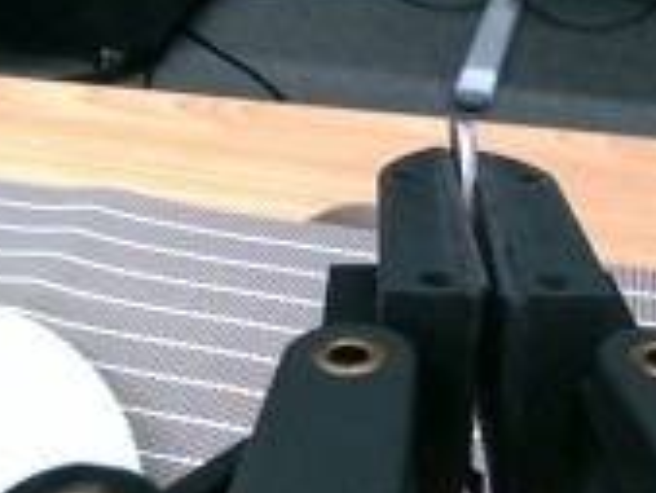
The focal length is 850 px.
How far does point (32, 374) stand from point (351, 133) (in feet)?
0.530

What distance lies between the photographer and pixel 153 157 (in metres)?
0.348

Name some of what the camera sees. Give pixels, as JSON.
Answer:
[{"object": "thin metal utensil", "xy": [459, 145]}]

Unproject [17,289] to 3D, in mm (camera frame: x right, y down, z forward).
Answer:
(-104, 14, 293)

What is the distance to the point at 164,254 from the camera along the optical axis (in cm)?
30.1

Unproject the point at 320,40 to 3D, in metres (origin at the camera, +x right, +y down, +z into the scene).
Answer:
(-0.014, -0.420, 1.692)

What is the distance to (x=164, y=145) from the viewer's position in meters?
0.353

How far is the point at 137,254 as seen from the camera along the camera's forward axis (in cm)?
30.1

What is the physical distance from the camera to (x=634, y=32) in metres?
1.617

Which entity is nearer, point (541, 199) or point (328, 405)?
point (328, 405)

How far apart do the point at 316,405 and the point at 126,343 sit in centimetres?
21.5

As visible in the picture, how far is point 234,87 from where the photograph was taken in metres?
1.573

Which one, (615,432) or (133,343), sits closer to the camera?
(615,432)

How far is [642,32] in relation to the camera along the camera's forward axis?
1615 mm

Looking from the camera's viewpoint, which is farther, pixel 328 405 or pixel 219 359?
pixel 219 359

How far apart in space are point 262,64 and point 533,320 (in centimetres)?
160.9

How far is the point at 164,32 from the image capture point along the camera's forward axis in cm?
161.5

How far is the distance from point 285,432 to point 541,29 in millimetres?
1704
